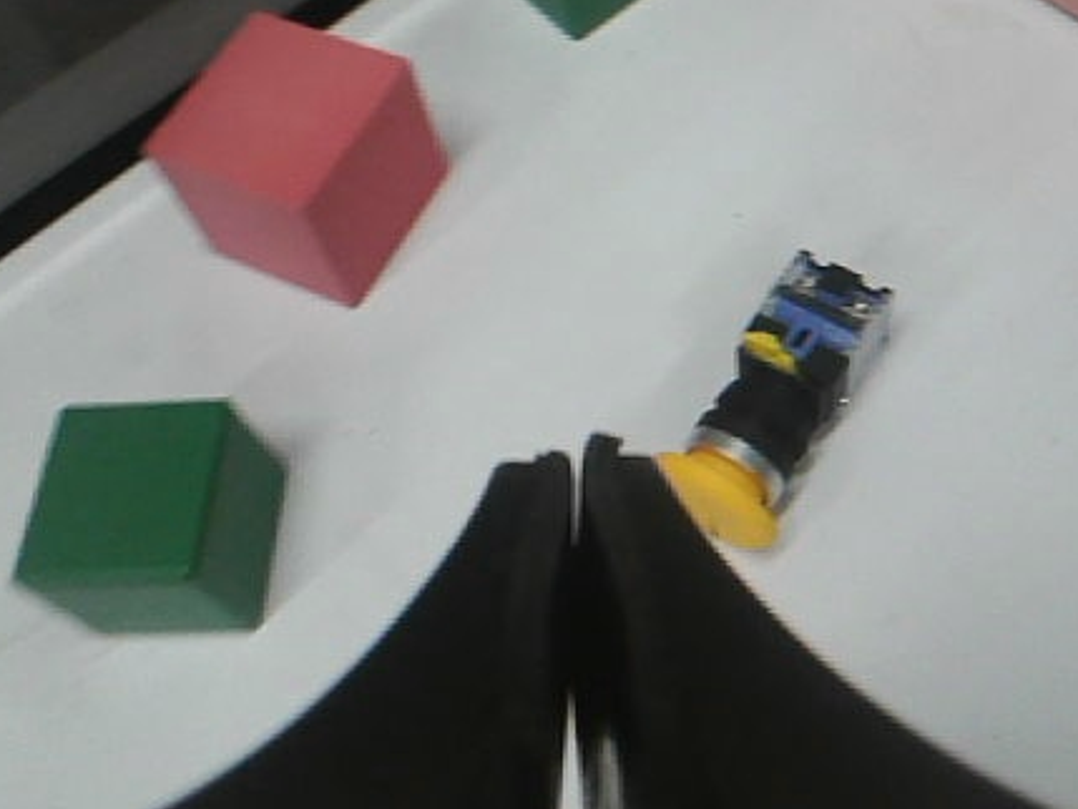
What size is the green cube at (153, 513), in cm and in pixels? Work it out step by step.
Physical size ≈ 6.4 cm
Opposite edges: (38, 494), (274, 534)
Apparent size = sqrt((274 - 38)^2 + (534 - 494)^2) = 239 px
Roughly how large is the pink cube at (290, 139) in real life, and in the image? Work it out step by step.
Physical size ≈ 8.1 cm
Opposite edges: (198, 78), (414, 222)
Apparent size = sqrt((414 - 198)^2 + (222 - 78)^2) = 260 px
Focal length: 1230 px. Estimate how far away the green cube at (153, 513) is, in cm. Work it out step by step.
Distance from the camera = focal length * physical size / apparent size = 1230 * 6.4 / 239 = 32.9 cm
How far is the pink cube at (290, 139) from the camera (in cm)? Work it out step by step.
Distance from the camera = focal length * physical size / apparent size = 1230 * 8.1 / 260 = 38.3 cm
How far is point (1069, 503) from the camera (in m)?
0.33
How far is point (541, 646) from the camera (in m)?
0.08
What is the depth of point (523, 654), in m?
0.08
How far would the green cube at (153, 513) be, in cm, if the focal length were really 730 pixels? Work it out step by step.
Distance from the camera = focal length * physical size / apparent size = 730 * 6.4 / 239 = 19.5 cm
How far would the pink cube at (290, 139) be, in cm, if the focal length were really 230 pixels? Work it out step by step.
Distance from the camera = focal length * physical size / apparent size = 230 * 8.1 / 260 = 7.2 cm
